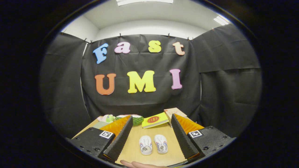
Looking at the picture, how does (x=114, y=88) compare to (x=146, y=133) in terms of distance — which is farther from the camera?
(x=114, y=88)

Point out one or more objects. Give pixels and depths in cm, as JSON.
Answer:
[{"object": "yellow book", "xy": [154, 120], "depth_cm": 69.1}, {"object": "wooden table", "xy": [135, 140], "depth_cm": 43.9}]

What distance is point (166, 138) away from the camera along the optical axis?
451 mm

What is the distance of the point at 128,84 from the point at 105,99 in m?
0.399

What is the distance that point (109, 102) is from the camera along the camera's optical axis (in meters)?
0.860

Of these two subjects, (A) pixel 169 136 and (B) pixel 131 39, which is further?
(B) pixel 131 39

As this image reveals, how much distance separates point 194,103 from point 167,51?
963 mm

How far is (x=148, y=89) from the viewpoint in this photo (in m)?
0.937

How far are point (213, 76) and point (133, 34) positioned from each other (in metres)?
1.332

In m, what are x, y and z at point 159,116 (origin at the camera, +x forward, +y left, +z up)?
(0.752, -0.082, -0.393)

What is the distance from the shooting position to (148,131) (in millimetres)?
587

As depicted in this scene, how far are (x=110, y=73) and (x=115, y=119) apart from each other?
0.654m

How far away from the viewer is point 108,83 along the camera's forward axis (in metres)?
0.866

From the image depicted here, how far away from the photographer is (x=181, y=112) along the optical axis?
72.6 centimetres

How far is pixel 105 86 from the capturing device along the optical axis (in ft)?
2.820

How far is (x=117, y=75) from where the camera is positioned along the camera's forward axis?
0.880 m

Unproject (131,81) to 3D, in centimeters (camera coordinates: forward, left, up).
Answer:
(91.0, 25.1, 5.8)

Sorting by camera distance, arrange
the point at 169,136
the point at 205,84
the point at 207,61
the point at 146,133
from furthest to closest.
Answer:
the point at 205,84 → the point at 207,61 → the point at 146,133 → the point at 169,136
